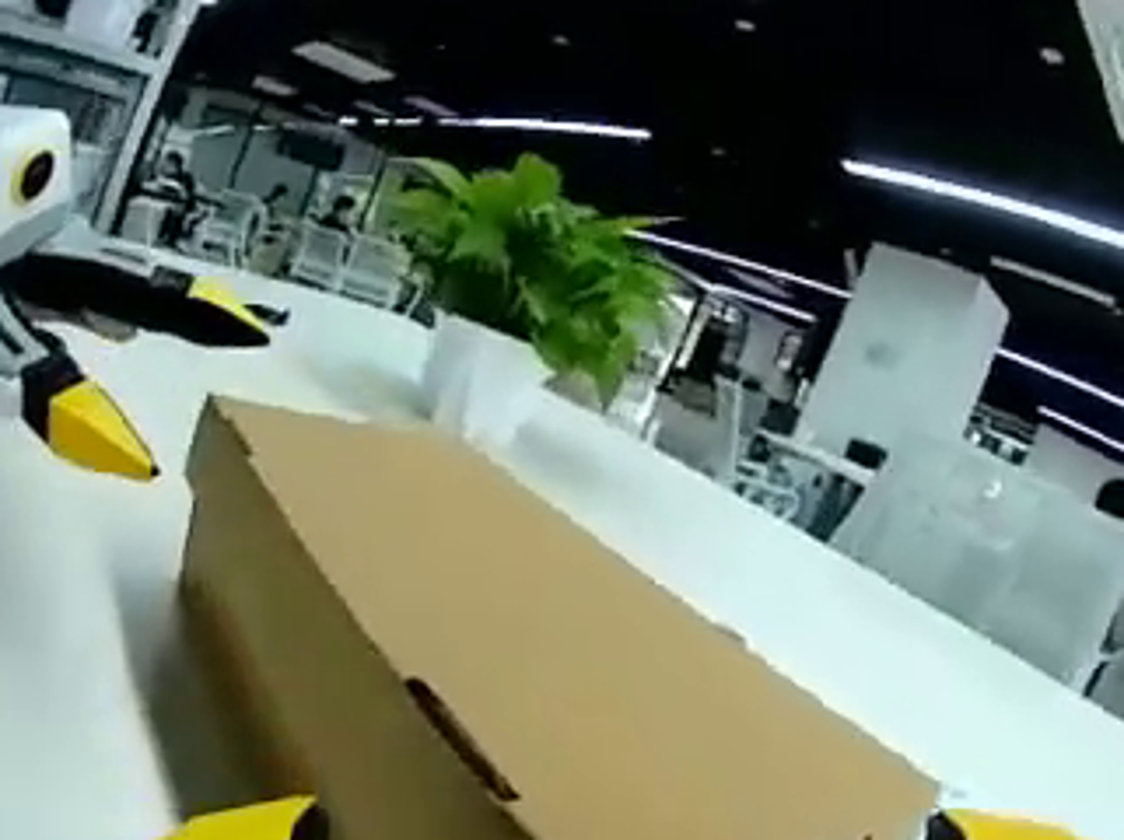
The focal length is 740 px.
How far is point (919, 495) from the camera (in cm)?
109.8
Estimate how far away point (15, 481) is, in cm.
31.6
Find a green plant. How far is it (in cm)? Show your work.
Position in the image: (509, 253)
Edges: (491, 328), (563, 195)
Size in the image = √((563 − 491)² + (328 − 195)²) = 151 px
Real size ≈ 17.1 cm
Depth = focal length × real size / size in the image = 740 × 17.1 / 151 = 83.8 cm
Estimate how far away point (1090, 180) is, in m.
2.73
